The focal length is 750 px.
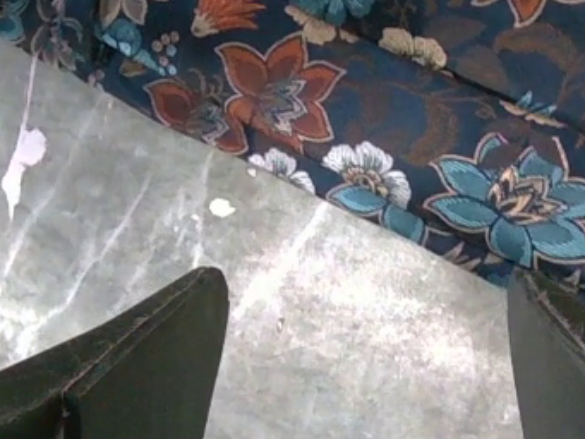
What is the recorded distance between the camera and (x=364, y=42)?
0.600 ft

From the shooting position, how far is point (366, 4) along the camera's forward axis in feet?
0.600

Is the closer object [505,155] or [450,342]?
[505,155]

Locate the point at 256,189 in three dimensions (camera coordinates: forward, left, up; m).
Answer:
(0.215, 0.009, 0.009)

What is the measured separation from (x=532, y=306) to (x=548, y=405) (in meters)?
0.018

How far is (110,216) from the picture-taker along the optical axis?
0.246 meters

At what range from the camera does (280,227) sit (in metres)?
0.212

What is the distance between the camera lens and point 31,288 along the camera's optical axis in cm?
26.9

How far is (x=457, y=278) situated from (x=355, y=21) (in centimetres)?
7.0

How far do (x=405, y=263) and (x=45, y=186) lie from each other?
0.132 m

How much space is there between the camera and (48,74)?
0.830 feet

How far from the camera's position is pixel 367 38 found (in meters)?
0.184

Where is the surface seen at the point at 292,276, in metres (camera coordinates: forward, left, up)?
(0.212, -0.001, -0.016)

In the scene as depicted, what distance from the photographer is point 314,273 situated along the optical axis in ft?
0.681

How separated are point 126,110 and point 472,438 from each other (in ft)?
0.462

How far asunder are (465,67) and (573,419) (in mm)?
100

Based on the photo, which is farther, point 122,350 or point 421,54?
point 421,54

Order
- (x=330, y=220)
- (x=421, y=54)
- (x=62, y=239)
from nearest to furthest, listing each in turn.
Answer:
1. (x=421, y=54)
2. (x=330, y=220)
3. (x=62, y=239)

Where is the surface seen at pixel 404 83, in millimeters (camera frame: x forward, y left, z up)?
(176, -27, 33)

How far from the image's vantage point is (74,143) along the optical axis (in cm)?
25.1

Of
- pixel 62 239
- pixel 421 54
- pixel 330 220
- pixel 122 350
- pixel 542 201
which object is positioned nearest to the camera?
pixel 122 350

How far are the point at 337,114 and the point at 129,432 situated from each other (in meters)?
0.103

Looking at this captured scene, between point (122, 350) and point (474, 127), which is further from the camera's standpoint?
point (474, 127)
